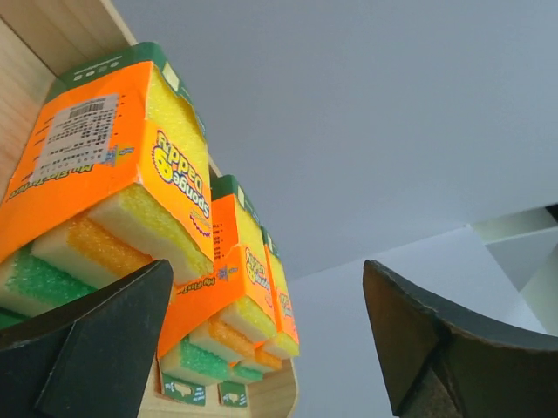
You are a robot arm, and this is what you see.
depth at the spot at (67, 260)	130 millimeters
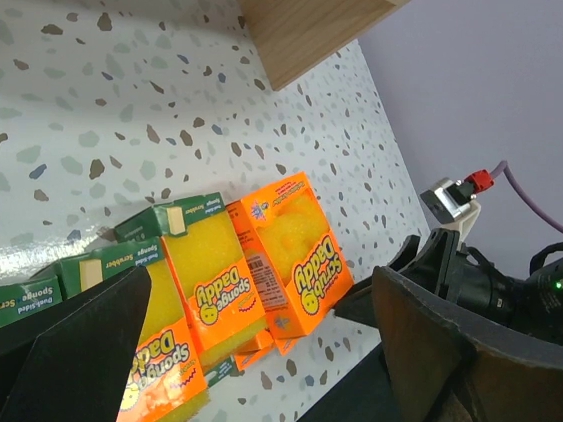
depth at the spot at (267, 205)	350 millimeters
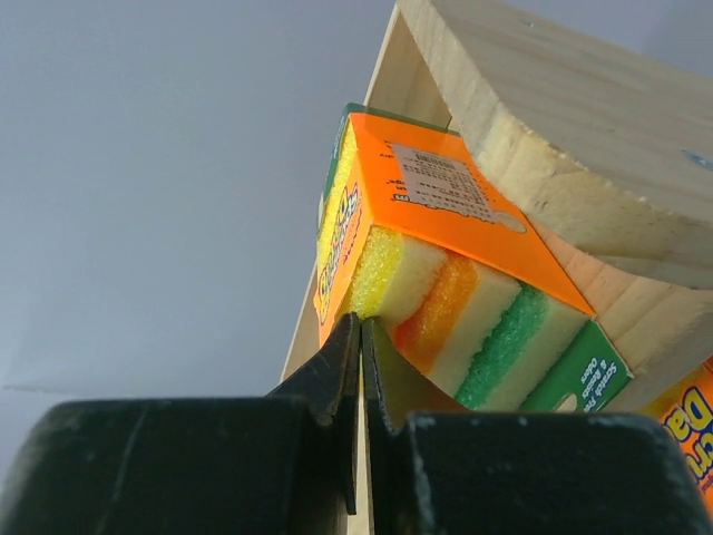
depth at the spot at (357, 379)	91 millimeters
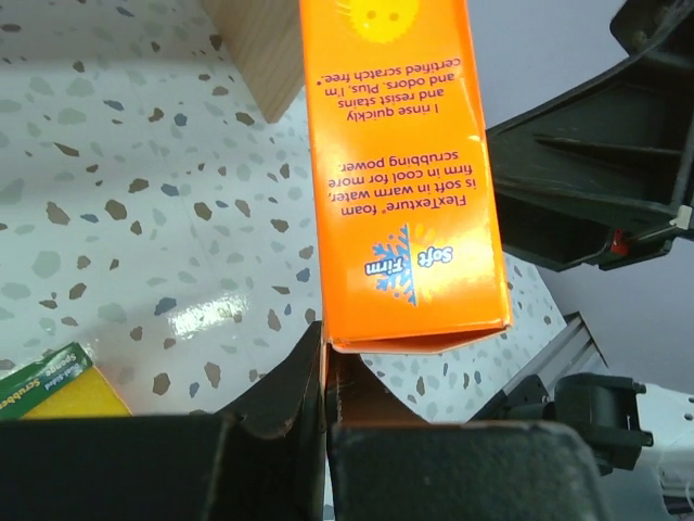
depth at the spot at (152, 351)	318 millimeters
